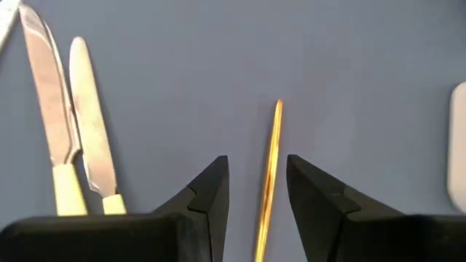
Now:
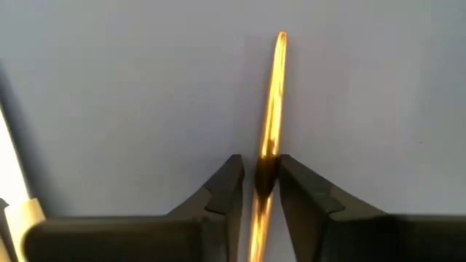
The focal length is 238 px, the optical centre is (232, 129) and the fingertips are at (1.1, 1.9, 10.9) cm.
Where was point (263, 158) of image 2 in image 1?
[265, 188]
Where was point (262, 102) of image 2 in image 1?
[265, 148]
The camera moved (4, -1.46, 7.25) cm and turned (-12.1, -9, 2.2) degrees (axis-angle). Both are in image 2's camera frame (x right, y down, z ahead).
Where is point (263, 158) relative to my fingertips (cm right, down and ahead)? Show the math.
In image 1: (265, 188)
Lens distortion: small
Corrected for the turn = (265, 188) rotated by (12.1, 9, -2.2) degrees = (304, 136)
Shift in x = 304 − 263 = 41 px
Pixels from centre = 304 − 232 = 72 px
Depth = (focal length × move right − pixels from centre × move ahead) / shift = (238 × 4 − 72 × 7.25) / 41 = (952 − 522) / 41 = 430 / 41 = 10.5 cm
Right of the camera = (x − centre x) × depth / focal length = (263 − 232) × 10.5 / 238 = 1.4 cm
Down from the camera = (y − centre y) × depth / focal length = (158 − 129) × 10.5 / 238 = 1.3 cm
From the fingertips = (right, down, depth) − fingertips = (1.4, 1.3, 10.5) − (1.1, 1.9, 10.9) = (0.3, -0.6, -0.4) cm
Between the fingers? yes
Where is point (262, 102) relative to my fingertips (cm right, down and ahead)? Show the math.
In image 1: (265, 148)
Lens distortion: small
Corrected for the turn = (265, 148) rotated by (12.1, 9, -2.2) degrees = (304, 95)
Shift in x = 304 − 262 = 42 px
Pixels from centre = 304 − 232 = 72 px
Depth = (focal length × move right − pixels from centre × move ahead) / shift = (238 × 4 − 72 × 7.25) / 42 = (952 − 522) / 42 = 430 / 42 = 10.2 cm
Right of the camera = (x − centre x) × depth / focal length = (262 − 232) × 10.2 / 238 = 1.3 cm
Down from the camera = (y − centre y) × depth / focal length = (102 − 129) × 10.2 / 238 = -1.2 cm
From the fingertips = (right, down, depth) − fingertips = (1.3, -1.2, 10.2) − (1.1, 1.9, 10.9) = (0.2, -3.1, -0.7) cm
Between the fingers? no
